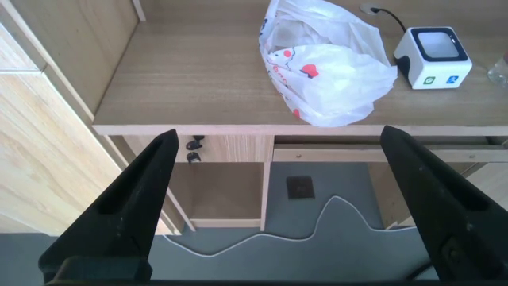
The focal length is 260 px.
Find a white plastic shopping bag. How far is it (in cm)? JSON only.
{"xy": [332, 72], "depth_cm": 37.1}
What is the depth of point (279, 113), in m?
0.461
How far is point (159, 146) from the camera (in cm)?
11.3
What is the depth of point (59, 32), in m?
0.374
